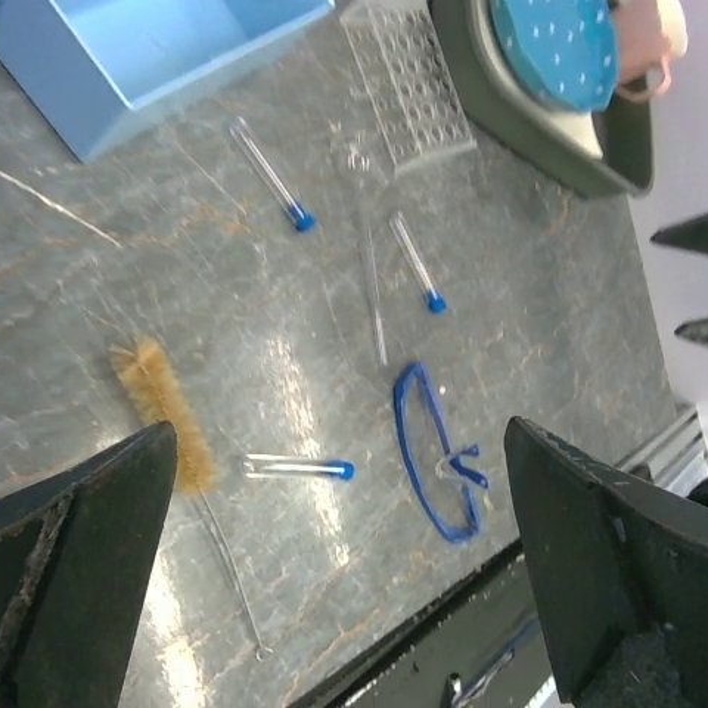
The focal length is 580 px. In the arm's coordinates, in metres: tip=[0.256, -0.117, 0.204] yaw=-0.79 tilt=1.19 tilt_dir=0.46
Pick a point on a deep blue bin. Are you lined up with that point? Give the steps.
Deep blue bin: at (158, 50)
Spot straight below the gripper: (107, 452)
Offset right in the image ≈ 0.008 m
Offset up in the image ≈ 0.241 m
Image right, in the arm's axes = (cos(yaw), sin(yaw)) = (cos(-0.79), sin(-0.79)) = (0.704, -0.710)
Image up, in the arm's axes = (-sin(yaw), cos(yaw)) = (0.710, 0.704)
Move = offset right × image right + offset up × image up = 0.008 × (0.704, -0.710) + 0.241 × (0.710, 0.704) = (0.177, 0.164) m
Target = tip + move = (0.256, -0.117) + (0.177, 0.164) = (0.433, 0.047) m
Distance to move = √(0.177² + 0.164²) = 0.241 m
Lined up (within 0.02 m)? 0.241 ≥ 0.02, so no
